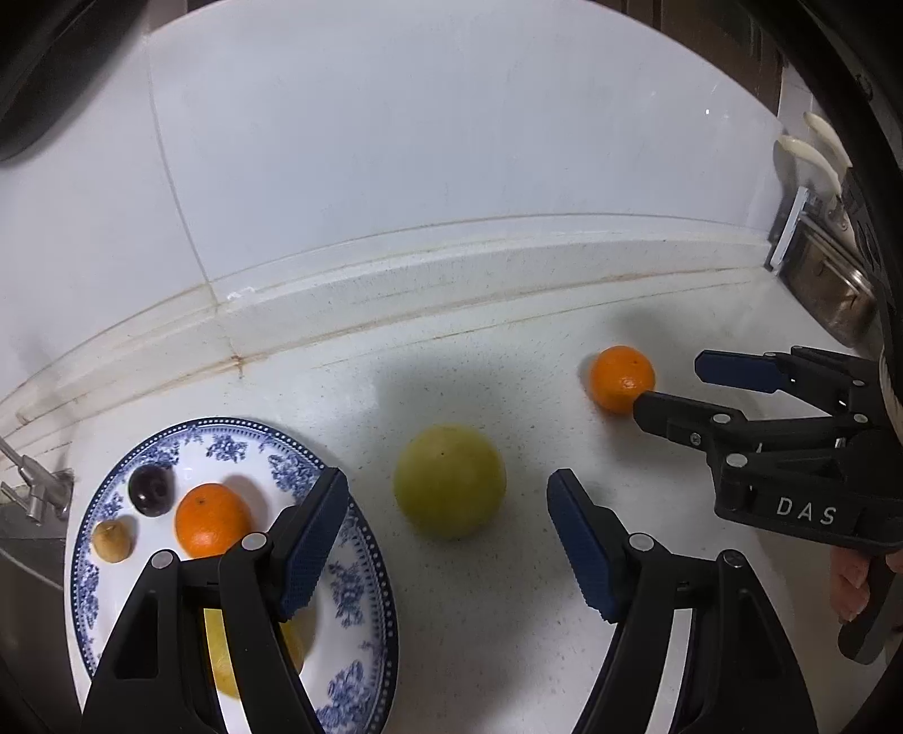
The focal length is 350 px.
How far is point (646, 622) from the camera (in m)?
0.047
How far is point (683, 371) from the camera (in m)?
0.215
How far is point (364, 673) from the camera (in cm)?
9.7
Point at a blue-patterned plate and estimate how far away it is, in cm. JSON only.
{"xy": [349, 668], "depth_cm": 9.8}
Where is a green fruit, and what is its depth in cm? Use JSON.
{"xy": [450, 472], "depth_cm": 12.6}
